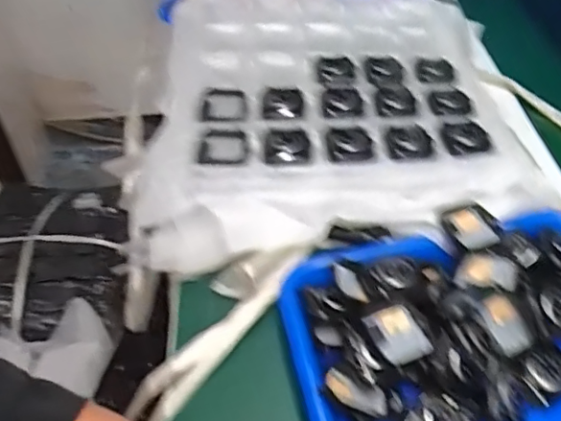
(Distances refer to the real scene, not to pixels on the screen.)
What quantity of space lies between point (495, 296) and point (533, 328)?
0.106ft

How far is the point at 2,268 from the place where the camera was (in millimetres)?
1088

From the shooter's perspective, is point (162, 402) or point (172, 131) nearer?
point (162, 402)

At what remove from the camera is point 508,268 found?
0.384 metres

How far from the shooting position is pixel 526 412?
33.4 centimetres

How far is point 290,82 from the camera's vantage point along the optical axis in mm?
505

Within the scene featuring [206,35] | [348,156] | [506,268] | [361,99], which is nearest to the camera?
[506,268]

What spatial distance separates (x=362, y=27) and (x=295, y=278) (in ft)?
1.066

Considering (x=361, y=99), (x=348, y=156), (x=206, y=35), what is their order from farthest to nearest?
(x=206, y=35), (x=361, y=99), (x=348, y=156)

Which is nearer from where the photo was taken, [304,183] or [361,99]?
[304,183]

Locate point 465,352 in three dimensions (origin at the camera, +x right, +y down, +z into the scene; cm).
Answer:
(11.2, 8.6, 33.3)

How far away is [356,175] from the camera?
42.6 cm

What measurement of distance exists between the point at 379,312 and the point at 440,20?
1.228 ft

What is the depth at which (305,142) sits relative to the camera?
44.4 centimetres

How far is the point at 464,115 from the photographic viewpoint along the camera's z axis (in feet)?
1.530

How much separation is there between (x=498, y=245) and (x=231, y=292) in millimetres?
193

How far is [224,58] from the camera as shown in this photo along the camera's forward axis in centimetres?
55.4

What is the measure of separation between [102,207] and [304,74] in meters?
0.776

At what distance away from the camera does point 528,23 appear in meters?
0.809

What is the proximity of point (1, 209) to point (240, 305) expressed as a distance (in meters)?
0.936

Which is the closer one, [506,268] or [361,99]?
[506,268]

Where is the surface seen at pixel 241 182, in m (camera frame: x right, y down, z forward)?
(-0.028, -0.021, 0.418)

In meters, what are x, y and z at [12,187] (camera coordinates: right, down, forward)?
(-0.553, -0.050, 1.253)
